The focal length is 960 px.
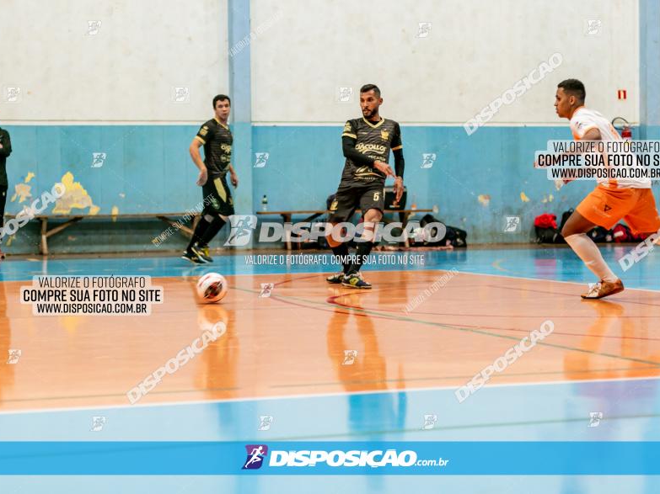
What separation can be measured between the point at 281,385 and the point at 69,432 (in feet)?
4.35

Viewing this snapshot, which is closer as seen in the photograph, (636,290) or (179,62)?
(636,290)

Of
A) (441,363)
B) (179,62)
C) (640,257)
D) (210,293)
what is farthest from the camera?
(179,62)

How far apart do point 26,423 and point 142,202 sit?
15831mm

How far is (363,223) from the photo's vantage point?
1102cm

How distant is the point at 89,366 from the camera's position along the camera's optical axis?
5.70 metres

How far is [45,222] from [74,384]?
47.3 ft

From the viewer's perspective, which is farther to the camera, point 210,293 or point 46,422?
point 210,293

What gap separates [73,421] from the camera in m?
4.17

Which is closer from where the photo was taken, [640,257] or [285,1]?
[640,257]

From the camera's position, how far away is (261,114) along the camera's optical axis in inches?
801

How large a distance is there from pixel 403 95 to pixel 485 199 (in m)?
3.06

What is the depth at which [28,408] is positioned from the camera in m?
4.44

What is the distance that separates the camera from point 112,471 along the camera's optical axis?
3.36m

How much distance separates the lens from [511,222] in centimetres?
2195

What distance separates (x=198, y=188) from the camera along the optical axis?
2004 centimetres

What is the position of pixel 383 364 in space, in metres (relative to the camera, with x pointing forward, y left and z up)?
(5.63, -0.32, -0.69)

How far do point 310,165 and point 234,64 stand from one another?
8.85 feet

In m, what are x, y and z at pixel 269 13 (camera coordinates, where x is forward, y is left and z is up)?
(20.33, 1.29, 4.96)

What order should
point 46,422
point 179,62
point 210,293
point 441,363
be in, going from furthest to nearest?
point 179,62
point 210,293
point 441,363
point 46,422

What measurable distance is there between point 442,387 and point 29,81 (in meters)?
16.0

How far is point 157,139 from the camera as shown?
777 inches

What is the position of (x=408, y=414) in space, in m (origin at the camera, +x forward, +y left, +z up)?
(4.20, -0.34, -0.74)
